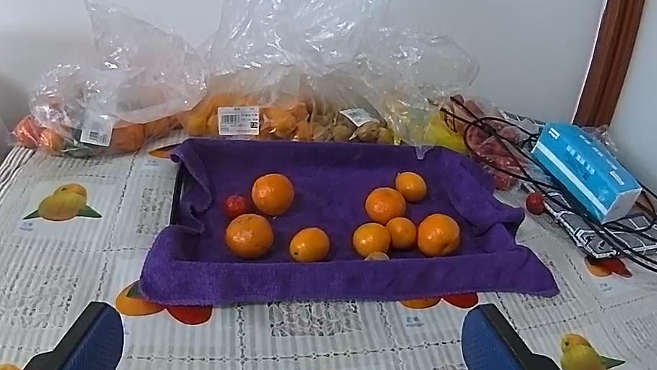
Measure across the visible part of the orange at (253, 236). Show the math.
True span ≈ 4.2 cm
Edge pixels: (225, 236), (273, 236)
Apparent span = 273 − 225 = 48 px
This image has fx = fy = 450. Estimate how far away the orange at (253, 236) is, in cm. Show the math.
Distance from the camera = focal length × true span ÷ apparent span = 450 × 4.2 ÷ 48 = 39.4 cm
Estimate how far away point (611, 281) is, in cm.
40.5
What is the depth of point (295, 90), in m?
0.555
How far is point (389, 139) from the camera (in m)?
0.590
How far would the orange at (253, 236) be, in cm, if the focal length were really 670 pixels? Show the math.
Distance from the camera = focal length × true span ÷ apparent span = 670 × 4.2 ÷ 48 = 58.6 cm
